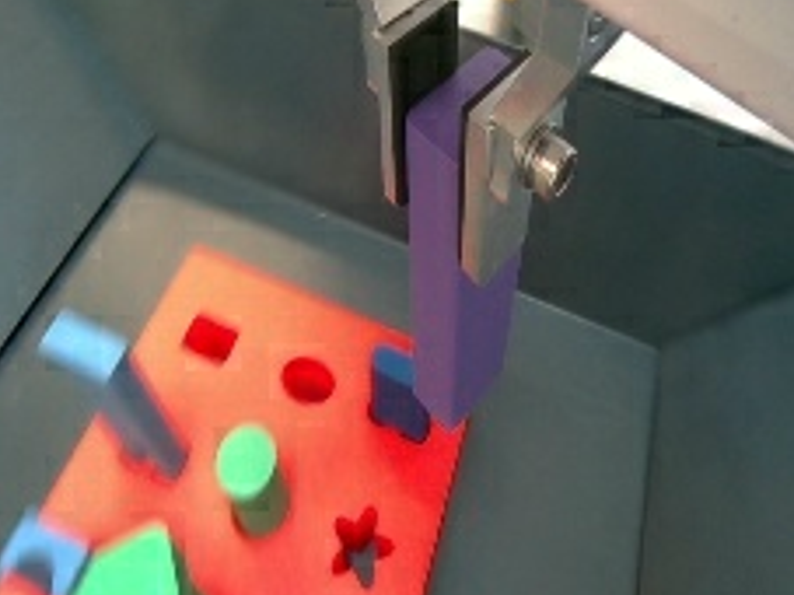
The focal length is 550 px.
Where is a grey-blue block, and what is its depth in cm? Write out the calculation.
Position in the image: (99, 358)
Edges: (56, 317), (184, 461)
Size in pixels = sqrt((184 - 56)**2 + (461 - 317)**2) = 193 px
Real size ~ 10.0 cm
Distance = focal length * real size / size in pixels = 550 * 10.0 / 193 = 28.5 cm
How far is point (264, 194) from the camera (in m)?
0.507
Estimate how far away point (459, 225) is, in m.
0.147
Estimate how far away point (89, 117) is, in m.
0.485
